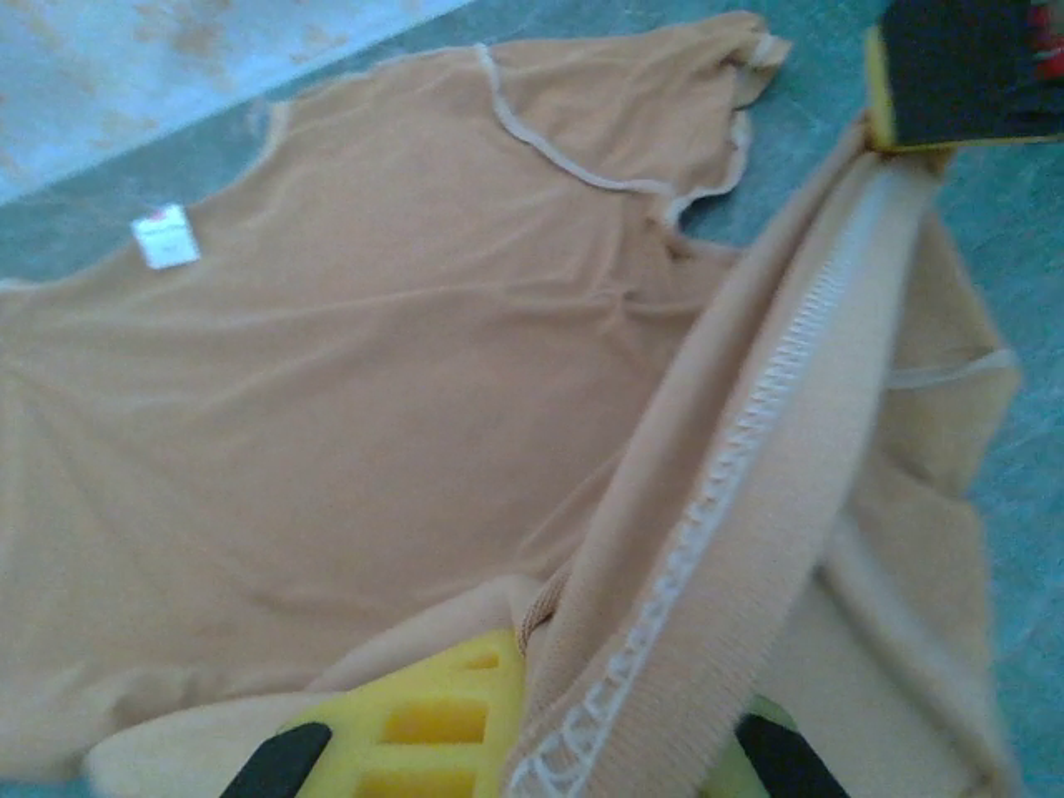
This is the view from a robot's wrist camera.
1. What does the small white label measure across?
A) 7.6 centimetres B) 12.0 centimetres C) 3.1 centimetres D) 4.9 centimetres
C)
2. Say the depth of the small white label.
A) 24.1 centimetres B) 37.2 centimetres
B)
